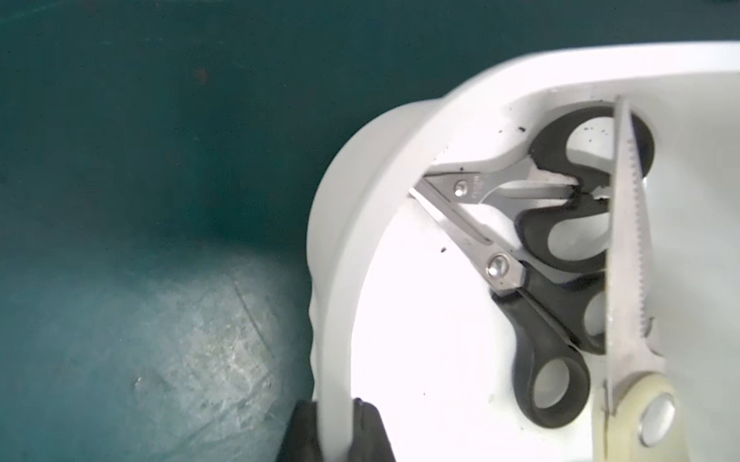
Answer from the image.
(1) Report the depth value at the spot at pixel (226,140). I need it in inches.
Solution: 4.9 inches.
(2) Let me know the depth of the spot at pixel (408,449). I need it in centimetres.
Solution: 16.8 centimetres.
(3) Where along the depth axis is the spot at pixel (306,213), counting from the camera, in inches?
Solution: 5.4 inches.
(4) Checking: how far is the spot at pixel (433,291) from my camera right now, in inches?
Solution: 6.1 inches.
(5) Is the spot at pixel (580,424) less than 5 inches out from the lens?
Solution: No.
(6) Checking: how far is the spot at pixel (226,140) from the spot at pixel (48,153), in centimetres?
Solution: 4.8 centimetres.
